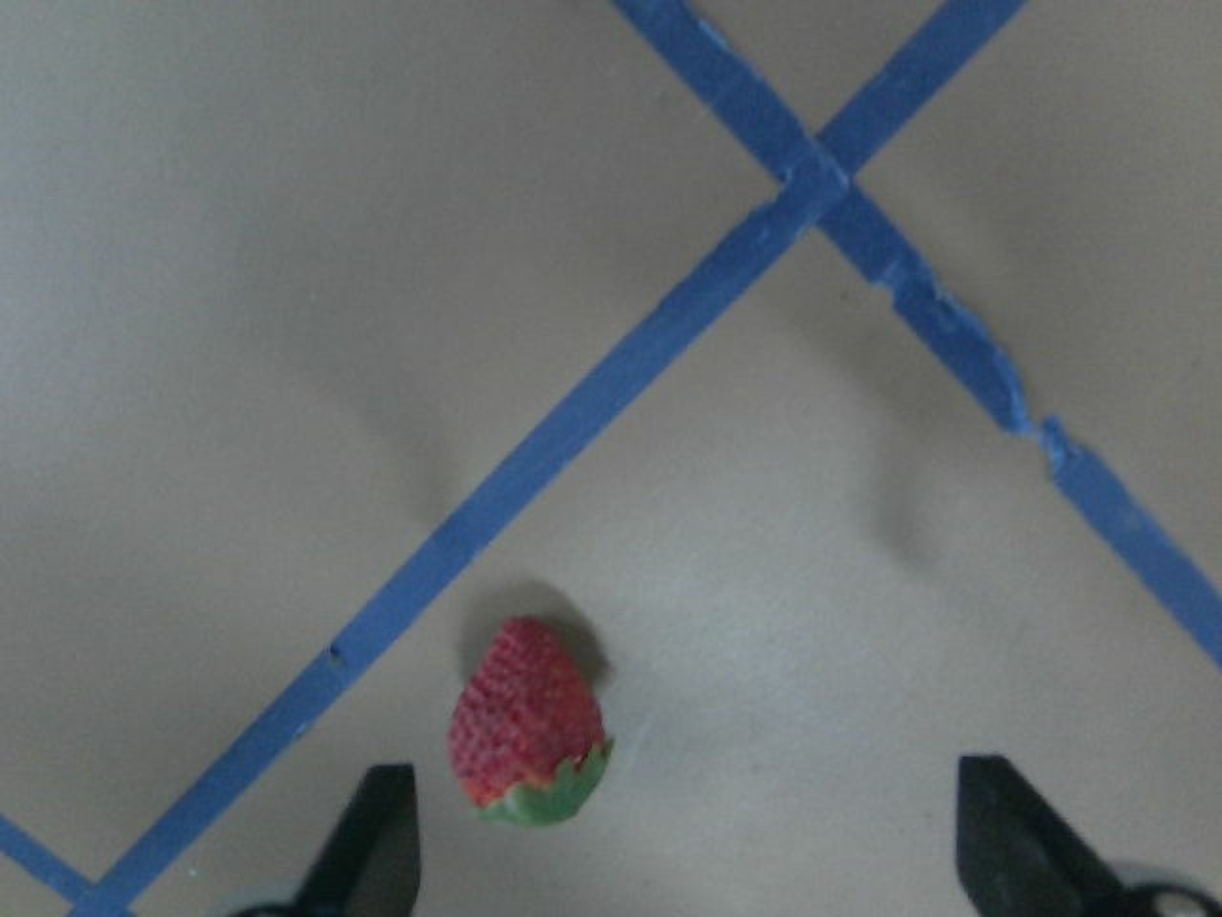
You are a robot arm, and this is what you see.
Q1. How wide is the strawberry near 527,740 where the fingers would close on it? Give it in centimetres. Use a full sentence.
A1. Width-wise, the strawberry near 527,740 comes in at 3.1 centimetres.

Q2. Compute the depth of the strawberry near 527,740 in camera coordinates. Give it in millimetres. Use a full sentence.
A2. The camera is separated from the strawberry near 527,740 by 166 millimetres.

